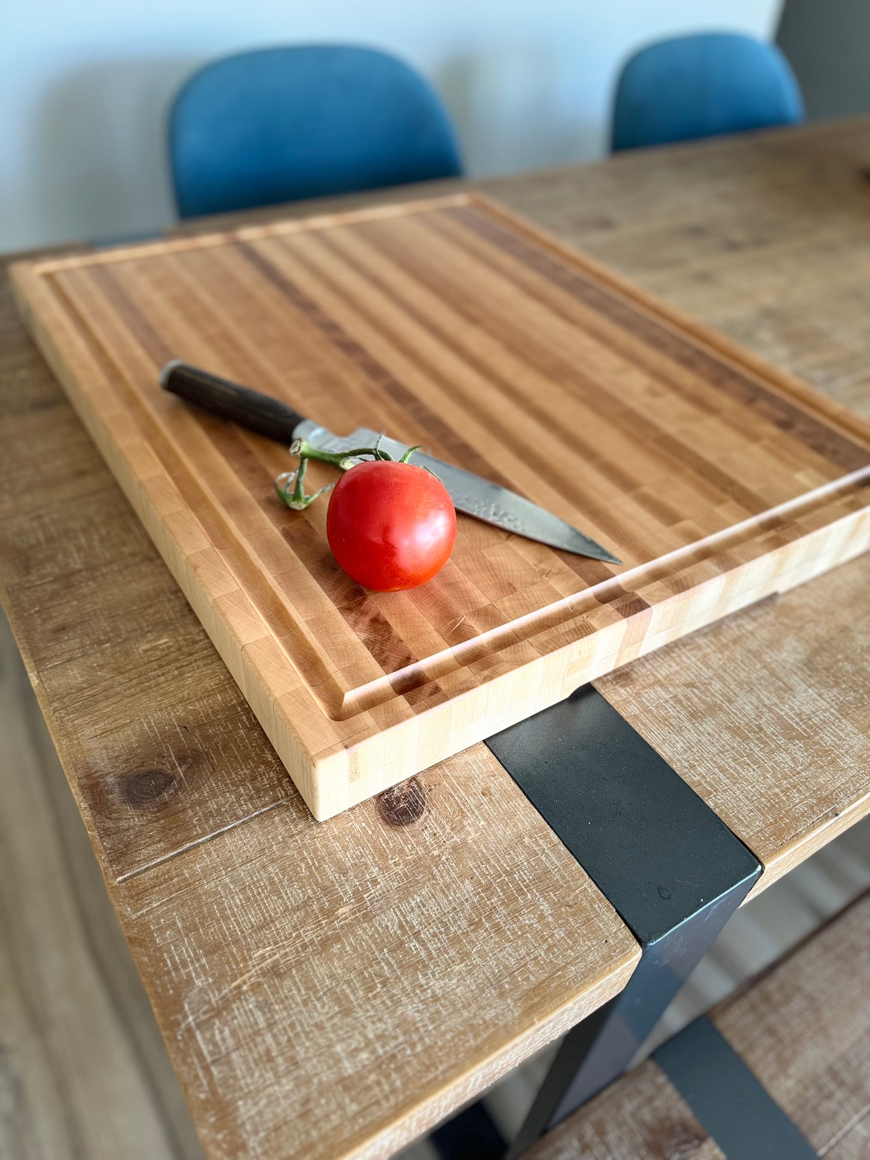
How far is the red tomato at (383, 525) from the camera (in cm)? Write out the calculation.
Endpoints: (391, 461), (391, 591)
Actual span ~ 8.3 cm
Span in pixels = 591 - 461 = 130 px
Focal length ~ 850 px
Distance from the camera = focal length * actual span / span in pixels = 850 * 8.3 / 130 = 54.3 cm
